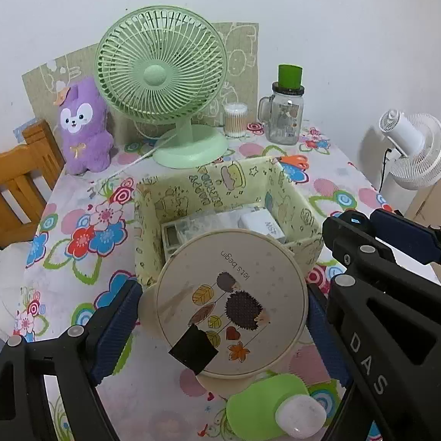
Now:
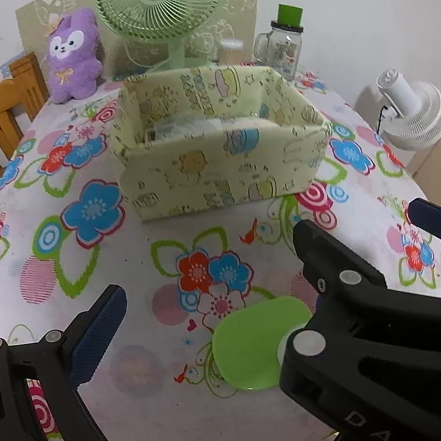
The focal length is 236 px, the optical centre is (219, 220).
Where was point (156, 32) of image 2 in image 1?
[162, 115]
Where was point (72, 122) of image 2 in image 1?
[91, 201]
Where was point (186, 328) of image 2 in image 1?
[206, 398]
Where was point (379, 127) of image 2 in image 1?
[384, 171]
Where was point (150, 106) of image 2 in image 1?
[164, 204]
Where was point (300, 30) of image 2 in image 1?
[301, 92]
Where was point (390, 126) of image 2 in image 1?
[395, 167]
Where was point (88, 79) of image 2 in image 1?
[101, 153]
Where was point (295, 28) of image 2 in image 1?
[296, 91]
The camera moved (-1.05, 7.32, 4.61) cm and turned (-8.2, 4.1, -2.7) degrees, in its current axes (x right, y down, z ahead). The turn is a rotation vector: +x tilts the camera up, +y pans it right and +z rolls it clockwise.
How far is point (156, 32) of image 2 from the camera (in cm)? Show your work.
In image 1: (162, 115)
Lens distortion: too large to triangulate
Depth ≈ 28.2 cm
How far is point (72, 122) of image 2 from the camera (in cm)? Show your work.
In image 1: (91, 201)
Lens distortion: too large to triangulate
Depth ≈ 35.1 cm
